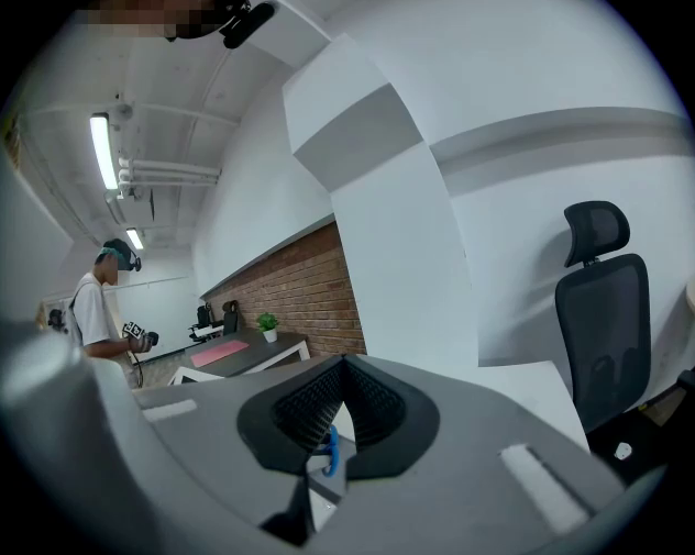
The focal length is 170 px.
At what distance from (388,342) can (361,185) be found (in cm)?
59.3

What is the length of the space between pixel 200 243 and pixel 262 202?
2.930m

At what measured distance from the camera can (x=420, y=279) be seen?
0.492m

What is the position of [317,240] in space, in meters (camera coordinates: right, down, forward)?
(-0.185, -0.229, 0.990)

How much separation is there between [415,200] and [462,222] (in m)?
0.246

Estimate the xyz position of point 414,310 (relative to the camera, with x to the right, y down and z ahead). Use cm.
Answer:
(21.9, 10.9, 52.0)

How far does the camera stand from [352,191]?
1.902ft

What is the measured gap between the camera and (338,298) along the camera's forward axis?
97.2 centimetres

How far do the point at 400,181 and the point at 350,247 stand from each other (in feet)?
0.966

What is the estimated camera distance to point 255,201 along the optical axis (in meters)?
1.117

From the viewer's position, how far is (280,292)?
1330 millimetres

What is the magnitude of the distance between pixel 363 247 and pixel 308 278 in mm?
606

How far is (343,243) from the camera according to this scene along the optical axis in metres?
0.642

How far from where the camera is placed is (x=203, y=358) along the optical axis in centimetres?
97.2

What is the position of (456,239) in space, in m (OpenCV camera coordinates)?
(0.309, -0.108, 0.412)

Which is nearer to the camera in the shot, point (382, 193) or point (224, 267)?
point (382, 193)

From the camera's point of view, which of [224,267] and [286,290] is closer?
[286,290]

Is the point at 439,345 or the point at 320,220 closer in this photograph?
the point at 439,345

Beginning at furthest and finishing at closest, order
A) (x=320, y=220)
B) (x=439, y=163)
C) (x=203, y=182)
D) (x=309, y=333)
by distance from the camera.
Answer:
(x=203, y=182) → (x=309, y=333) → (x=320, y=220) → (x=439, y=163)

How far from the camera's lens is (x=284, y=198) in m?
0.907

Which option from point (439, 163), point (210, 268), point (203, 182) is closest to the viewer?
point (439, 163)

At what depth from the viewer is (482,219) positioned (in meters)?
0.494

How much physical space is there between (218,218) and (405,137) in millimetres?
2334
